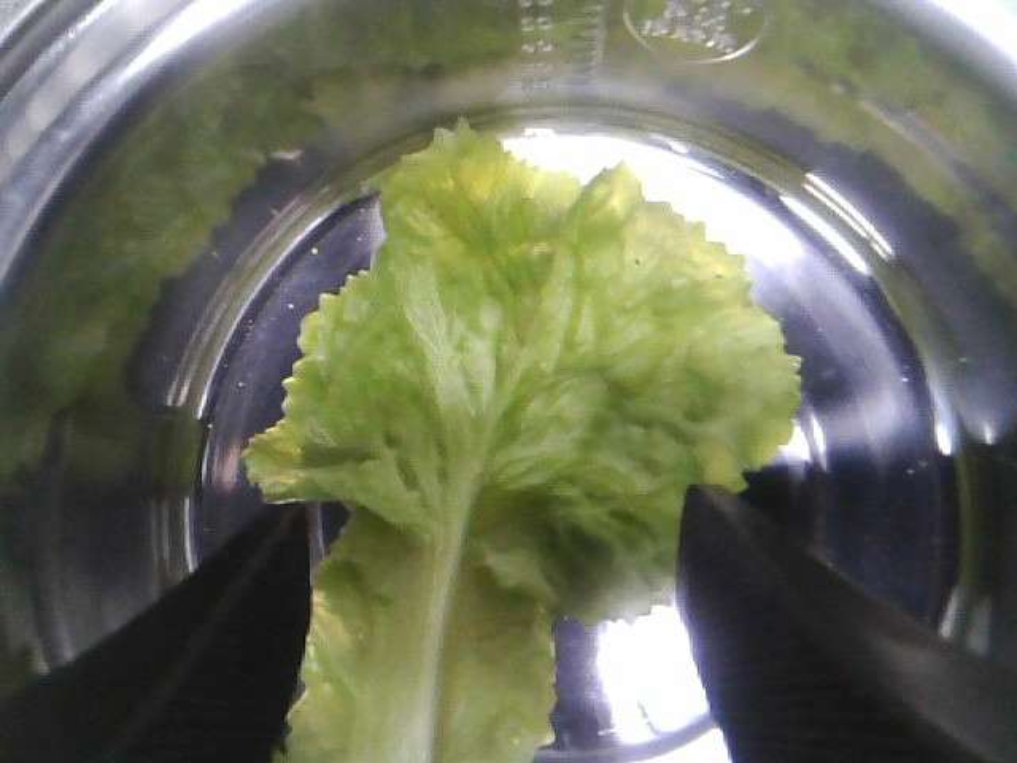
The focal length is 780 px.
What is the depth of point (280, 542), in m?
0.100
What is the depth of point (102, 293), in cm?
14.3
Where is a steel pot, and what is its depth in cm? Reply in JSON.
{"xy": [954, 239], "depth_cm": 13.7}
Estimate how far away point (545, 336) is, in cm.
13.1
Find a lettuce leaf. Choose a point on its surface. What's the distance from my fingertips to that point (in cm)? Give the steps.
Where the fingertips would meet: at (492, 542), depth: about 12.0 cm
Lettuce leaf: at (525, 366), depth: about 13.1 cm
Forward = object depth - fingertip depth = 13.1 - 12.0 = 1.1 cm
Right of the fingertips: about 0.6 cm
Down from the fingertips: about -2.7 cm
Total distance = sqrt(forward^2 + right^2 + down^2) = sqrt(1.1^2 + 0.6^2 + (-2.7)^2) = 3.0 cm
